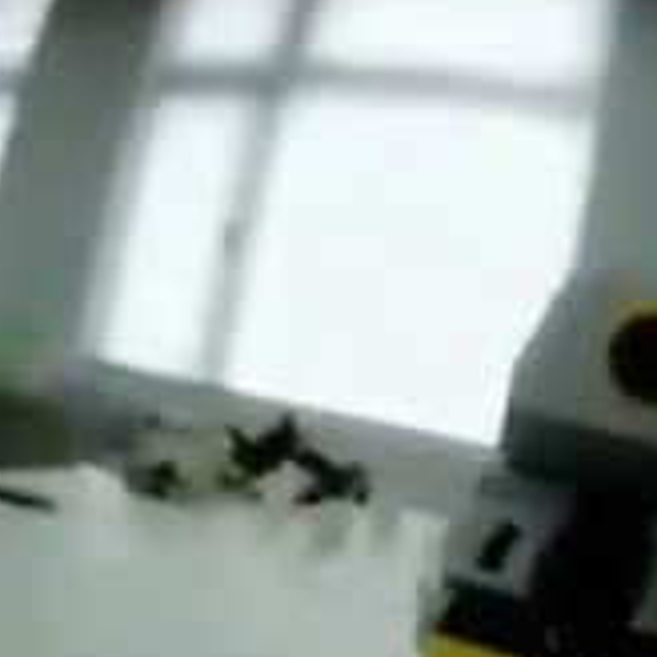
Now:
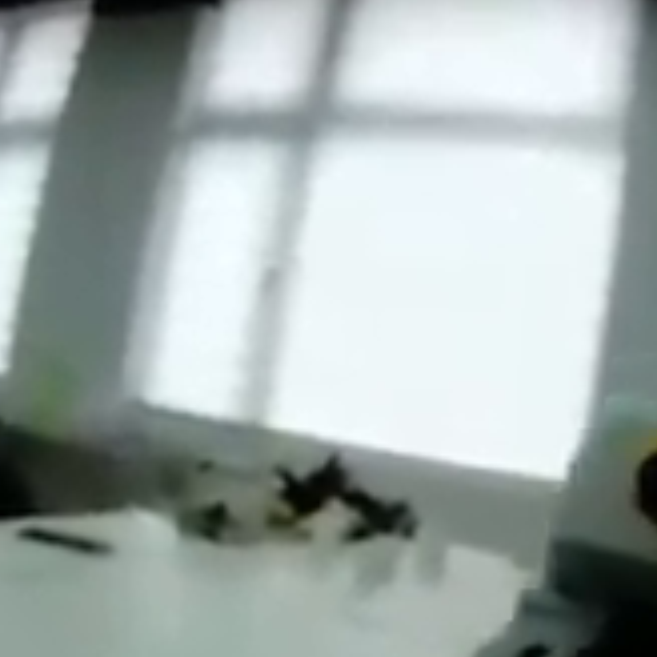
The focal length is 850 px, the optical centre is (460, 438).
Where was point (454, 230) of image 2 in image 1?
[421, 192]
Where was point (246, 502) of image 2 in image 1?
[194, 461]
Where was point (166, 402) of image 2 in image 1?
[121, 359]
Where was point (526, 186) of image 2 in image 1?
[495, 149]
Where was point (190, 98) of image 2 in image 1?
[159, 52]
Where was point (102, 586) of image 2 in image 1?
[42, 542]
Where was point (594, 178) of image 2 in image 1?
[566, 145]
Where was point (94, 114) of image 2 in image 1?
[62, 66]
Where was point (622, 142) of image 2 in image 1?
[596, 110]
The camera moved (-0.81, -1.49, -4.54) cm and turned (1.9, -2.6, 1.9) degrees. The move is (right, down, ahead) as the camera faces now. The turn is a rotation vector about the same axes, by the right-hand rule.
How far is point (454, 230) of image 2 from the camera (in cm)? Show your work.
In image 1: (421, 192)
Lens distortion: too large to triangulate
Depth: about 262.8 cm
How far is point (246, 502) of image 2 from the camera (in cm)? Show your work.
In image 1: (194, 461)
Lens distortion: too large to triangulate
Depth: about 176.3 cm
